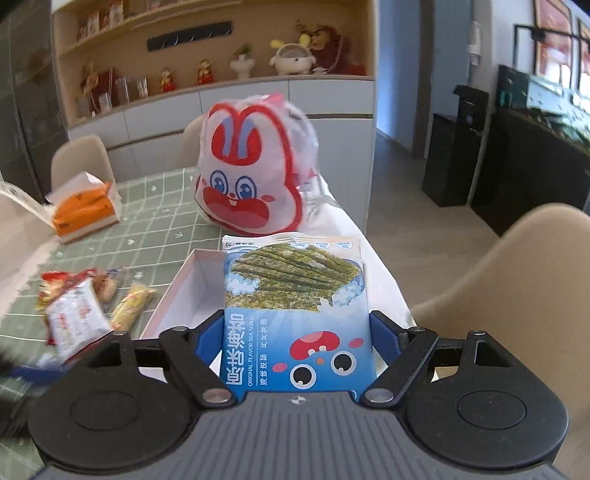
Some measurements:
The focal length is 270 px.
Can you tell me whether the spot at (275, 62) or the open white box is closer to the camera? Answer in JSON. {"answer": "open white box"}
